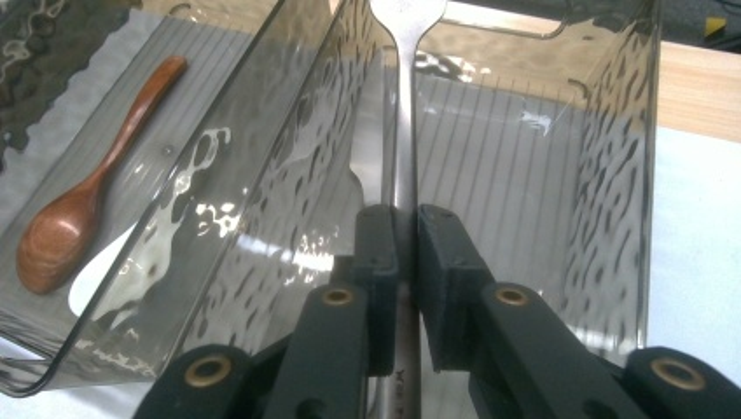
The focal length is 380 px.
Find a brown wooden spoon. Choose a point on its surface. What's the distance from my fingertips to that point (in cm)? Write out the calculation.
Where the fingertips would meet: at (400, 232), depth: about 11.2 cm
Brown wooden spoon: at (88, 201), depth: about 23.6 cm
Ahead = object depth - fingertip depth = 23.6 - 11.2 = 12.4 cm
Right of the fingertips: about -18.5 cm
Down from the fingertips: about -1.2 cm
Straight-line distance = sqrt(ahead^2 + right^2 + down^2) = sqrt(12.4^2 + (-18.5)^2 + (-1.2)^2) = 22.3 cm
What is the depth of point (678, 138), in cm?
23.7
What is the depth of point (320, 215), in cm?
23.2
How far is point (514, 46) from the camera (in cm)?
24.5
